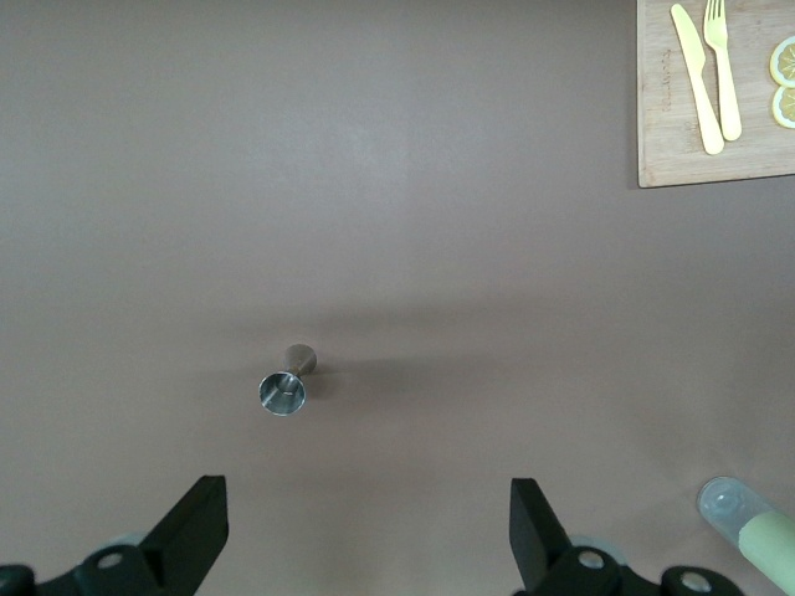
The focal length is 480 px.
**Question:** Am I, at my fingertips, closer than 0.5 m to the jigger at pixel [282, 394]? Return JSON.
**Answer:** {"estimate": true}

